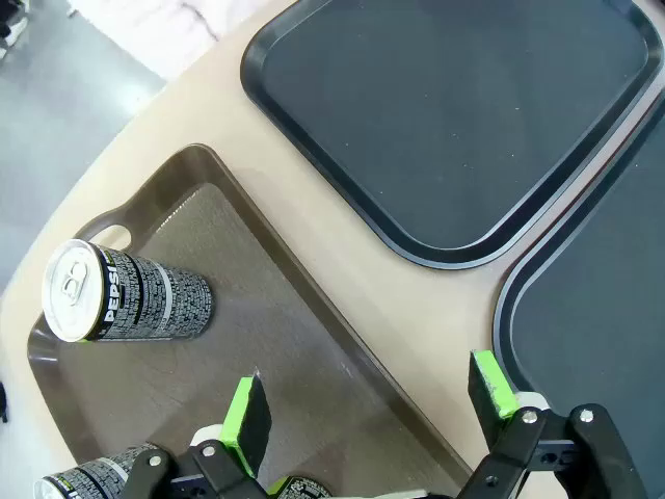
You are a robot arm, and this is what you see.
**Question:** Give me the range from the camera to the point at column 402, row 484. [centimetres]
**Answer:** 22.0

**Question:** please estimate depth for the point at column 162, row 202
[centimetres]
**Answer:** 27.8

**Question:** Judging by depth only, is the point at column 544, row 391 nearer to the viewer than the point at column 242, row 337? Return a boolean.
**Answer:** True

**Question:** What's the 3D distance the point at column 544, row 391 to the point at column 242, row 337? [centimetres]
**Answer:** 21.0

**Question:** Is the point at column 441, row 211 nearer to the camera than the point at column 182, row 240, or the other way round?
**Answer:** point at column 441, row 211

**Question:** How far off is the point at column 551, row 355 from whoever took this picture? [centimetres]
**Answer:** 21.2

